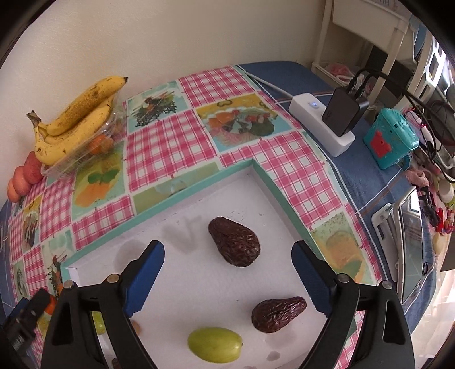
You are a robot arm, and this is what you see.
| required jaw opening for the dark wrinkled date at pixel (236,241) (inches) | 1.3 |
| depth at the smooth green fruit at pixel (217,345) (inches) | 4.2 |
